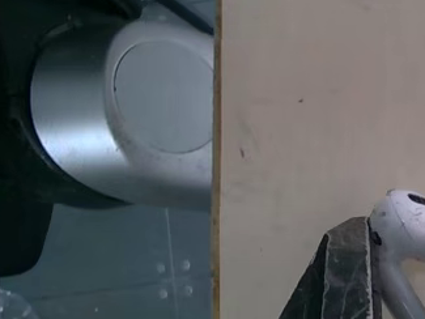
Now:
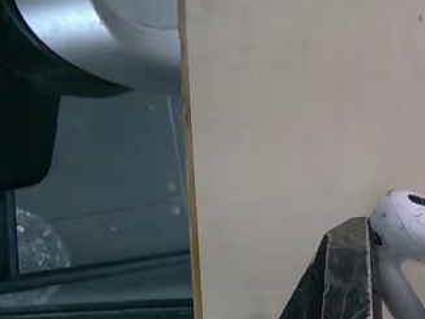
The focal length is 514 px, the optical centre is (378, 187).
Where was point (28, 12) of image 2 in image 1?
[46, 136]
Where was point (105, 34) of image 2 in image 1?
[119, 159]
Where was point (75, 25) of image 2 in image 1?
[91, 150]
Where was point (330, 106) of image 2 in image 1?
hidden
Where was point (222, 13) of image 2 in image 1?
[262, 209]
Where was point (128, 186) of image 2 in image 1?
[117, 268]
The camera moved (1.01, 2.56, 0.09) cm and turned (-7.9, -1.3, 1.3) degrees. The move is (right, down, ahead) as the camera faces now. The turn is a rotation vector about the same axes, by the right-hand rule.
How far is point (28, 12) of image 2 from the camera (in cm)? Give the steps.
In image 1: (46, 136)
Lens distortion: too large to triangulate
Estimated depth: about 21.4 cm
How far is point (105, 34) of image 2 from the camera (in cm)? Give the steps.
In image 1: (119, 159)
Lens distortion: small
Without the rotation = (119, 159) rotated by (7.9, 1.3, -1.3) degrees = (128, 93)
Parallax in y = 93 - 34 = 59 px
Pixels from centre = 93 - 187 = -94 px
Depth = (focal length * move down - pixels from centre * move ahead) / parallax = (514 * 2.56 - (-94) * 0.09) / 59 = (1315.84 - (-8.46)) / 59 = 1324.3 / 59 = 22.4 cm
